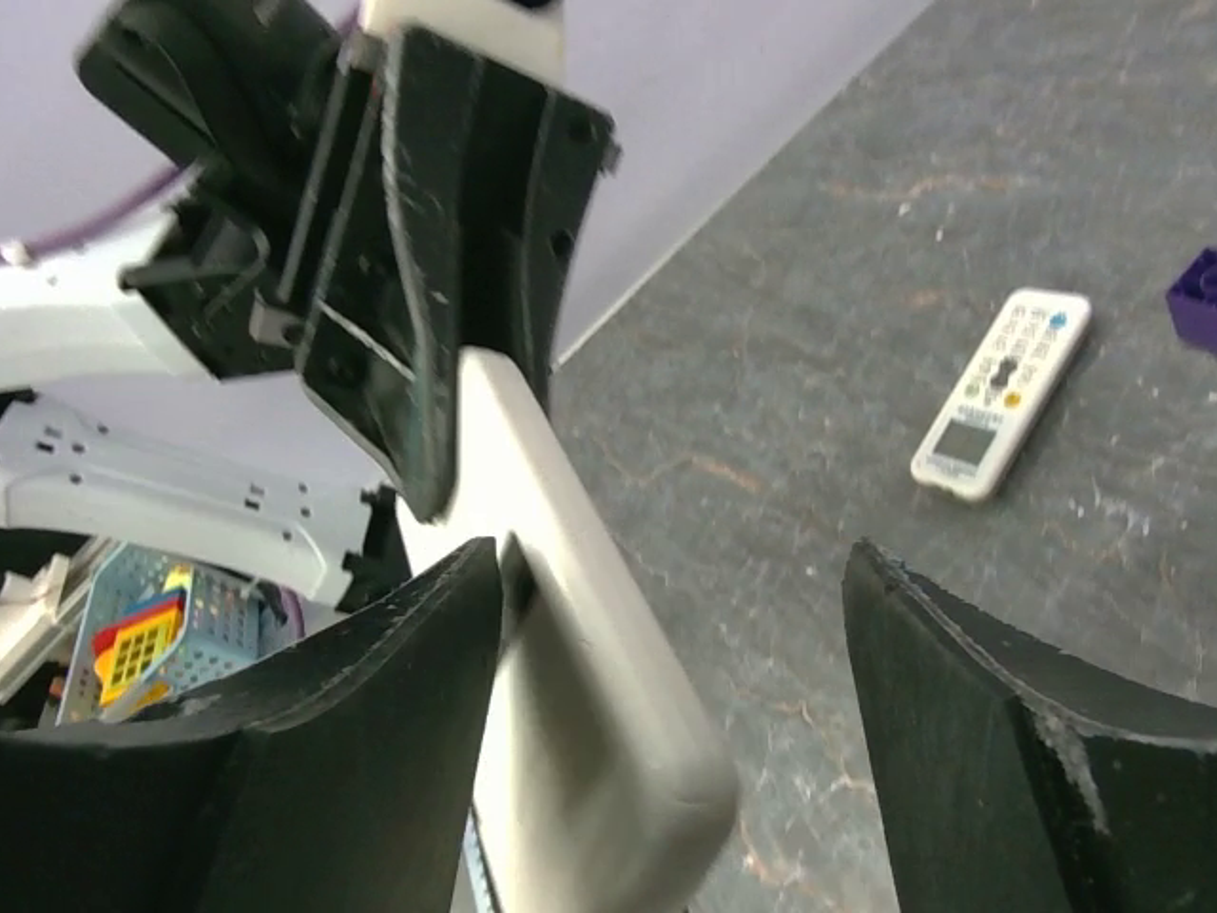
Question: Could a parallel gripper set to 10 centimetres close around the slim cream-white plastic remote control near (972, 442)? (yes/no)
Answer: Yes

